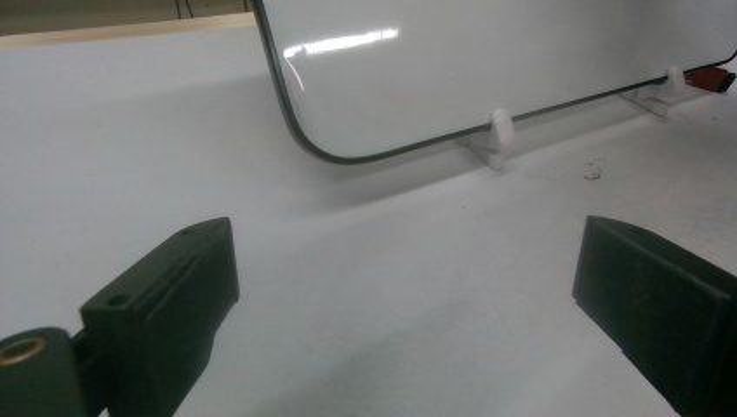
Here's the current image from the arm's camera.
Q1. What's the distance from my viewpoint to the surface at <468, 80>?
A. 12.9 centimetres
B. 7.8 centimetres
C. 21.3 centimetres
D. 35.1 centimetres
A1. C

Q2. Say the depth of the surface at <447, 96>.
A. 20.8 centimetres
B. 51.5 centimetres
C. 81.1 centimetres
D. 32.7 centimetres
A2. A

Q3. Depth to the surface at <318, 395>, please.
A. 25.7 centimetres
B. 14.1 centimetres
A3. B

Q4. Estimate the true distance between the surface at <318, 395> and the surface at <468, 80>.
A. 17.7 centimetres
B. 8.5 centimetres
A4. A

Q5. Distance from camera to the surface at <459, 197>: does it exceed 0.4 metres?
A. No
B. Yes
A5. A

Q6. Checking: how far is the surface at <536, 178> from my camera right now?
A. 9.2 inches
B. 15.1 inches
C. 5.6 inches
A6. A

